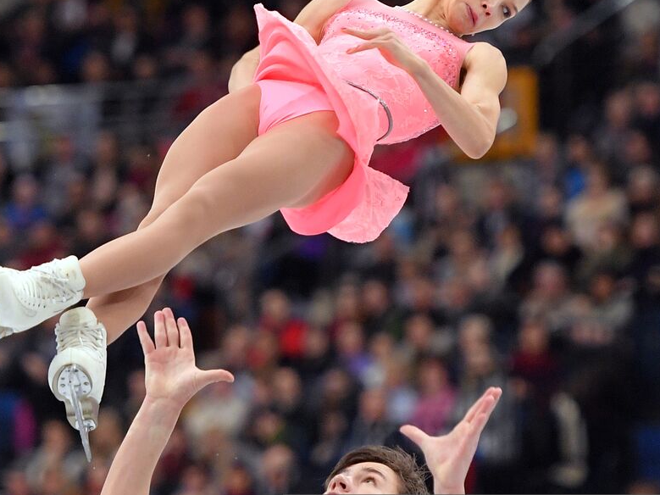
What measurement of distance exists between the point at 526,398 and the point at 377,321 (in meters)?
2.40

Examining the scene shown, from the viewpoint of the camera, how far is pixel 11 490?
64.0 feet

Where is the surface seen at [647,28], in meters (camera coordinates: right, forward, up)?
(2.21, 22.48, 1.52)

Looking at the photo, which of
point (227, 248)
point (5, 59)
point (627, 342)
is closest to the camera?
point (627, 342)

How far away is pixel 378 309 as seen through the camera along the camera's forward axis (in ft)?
66.3

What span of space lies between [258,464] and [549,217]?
2909mm

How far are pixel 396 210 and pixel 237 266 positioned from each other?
1252 cm

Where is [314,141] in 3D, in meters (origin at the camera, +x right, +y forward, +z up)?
(-0.04, 8.50, 0.28)

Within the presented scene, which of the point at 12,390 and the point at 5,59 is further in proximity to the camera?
the point at 5,59

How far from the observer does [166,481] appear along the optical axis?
61.0ft

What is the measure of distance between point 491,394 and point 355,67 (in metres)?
2.52

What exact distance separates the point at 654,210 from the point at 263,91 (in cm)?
1096

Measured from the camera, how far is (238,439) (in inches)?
744

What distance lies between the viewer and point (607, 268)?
19307 millimetres

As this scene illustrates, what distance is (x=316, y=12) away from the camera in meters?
9.53

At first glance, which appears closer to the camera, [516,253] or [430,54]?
[430,54]

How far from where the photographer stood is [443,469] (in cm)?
626

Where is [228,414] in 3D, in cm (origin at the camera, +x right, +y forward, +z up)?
(-61, 1936, -100)

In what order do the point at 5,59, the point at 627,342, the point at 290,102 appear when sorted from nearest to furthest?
the point at 290,102
the point at 627,342
the point at 5,59

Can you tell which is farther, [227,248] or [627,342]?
[227,248]

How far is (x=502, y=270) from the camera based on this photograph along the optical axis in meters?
20.1

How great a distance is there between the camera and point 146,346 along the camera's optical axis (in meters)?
7.47

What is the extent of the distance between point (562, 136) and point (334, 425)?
4.59 m
